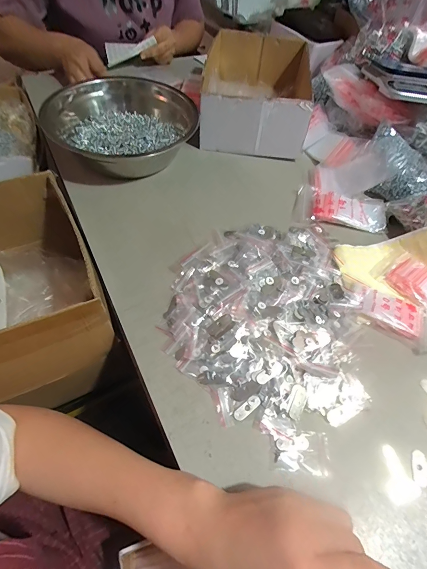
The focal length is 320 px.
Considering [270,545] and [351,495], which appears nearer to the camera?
[270,545]

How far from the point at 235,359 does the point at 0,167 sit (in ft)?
1.721

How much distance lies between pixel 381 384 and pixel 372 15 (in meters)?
0.696

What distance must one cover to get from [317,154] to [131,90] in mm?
343

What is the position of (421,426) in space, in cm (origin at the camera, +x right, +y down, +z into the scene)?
(22.5, 15.3, 34.8)

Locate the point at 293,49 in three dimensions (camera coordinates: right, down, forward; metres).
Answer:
(0.171, -0.502, 0.685)

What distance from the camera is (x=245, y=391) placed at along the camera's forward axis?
349 millimetres

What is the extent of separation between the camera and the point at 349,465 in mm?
321

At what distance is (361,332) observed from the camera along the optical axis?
39.6 centimetres

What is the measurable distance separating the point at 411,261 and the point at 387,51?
44.8 cm

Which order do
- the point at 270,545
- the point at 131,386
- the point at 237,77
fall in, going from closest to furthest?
the point at 270,545 < the point at 131,386 < the point at 237,77

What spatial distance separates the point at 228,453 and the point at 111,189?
0.421m

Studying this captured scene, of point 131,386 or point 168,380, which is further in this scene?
point 131,386

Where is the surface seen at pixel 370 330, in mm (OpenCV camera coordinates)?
(197, 58, 404)

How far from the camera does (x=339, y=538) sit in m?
0.226

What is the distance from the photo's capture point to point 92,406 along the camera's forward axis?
0.600m

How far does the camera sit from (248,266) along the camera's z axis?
415mm

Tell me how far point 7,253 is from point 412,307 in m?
0.607

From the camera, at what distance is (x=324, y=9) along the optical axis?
0.828 meters

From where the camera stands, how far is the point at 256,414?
13.35 inches

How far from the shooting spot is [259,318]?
384mm

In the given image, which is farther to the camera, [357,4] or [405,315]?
[357,4]

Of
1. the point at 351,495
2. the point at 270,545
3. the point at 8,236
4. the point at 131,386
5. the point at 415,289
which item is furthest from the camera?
the point at 131,386
